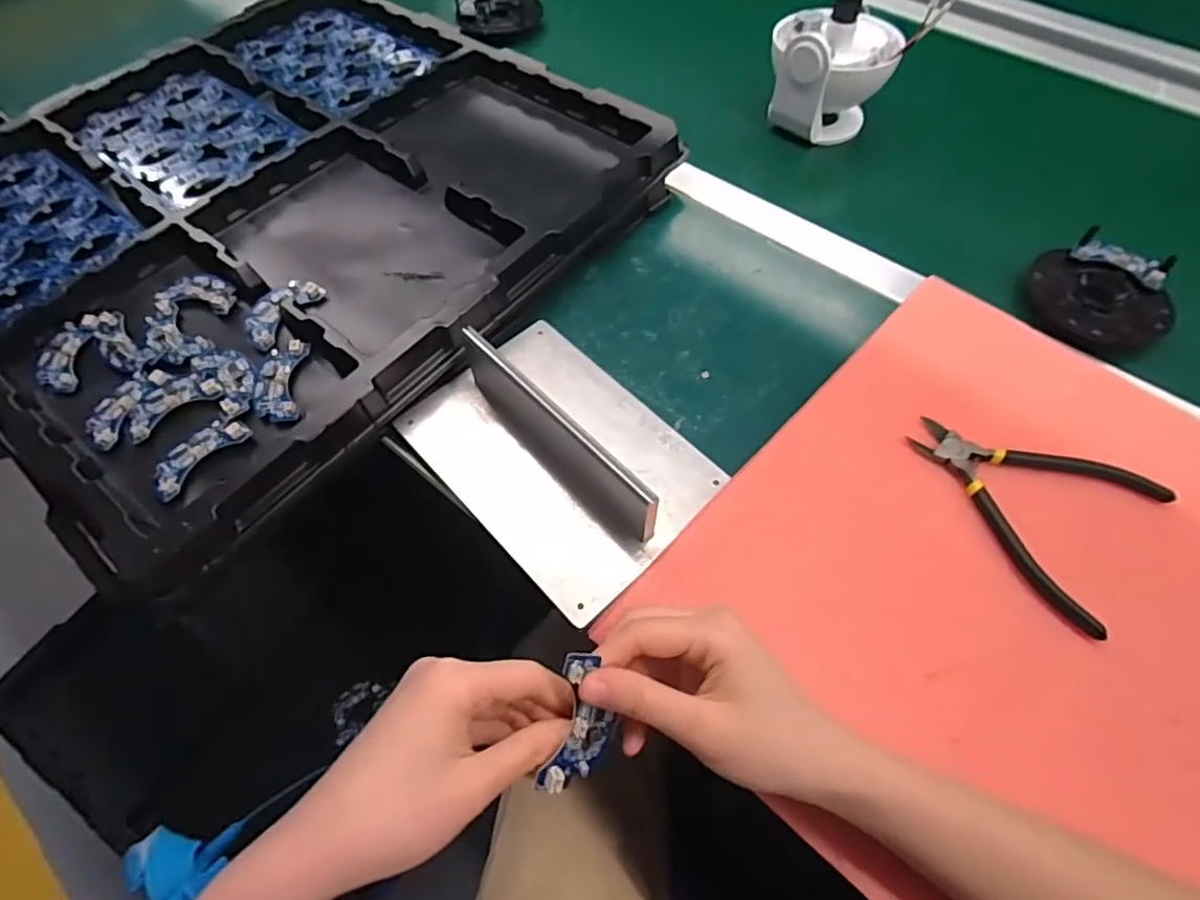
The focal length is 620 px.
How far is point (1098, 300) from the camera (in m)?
0.47
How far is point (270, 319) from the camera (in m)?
0.46
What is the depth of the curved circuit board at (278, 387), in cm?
43.0
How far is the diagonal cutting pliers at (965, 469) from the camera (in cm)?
39.1
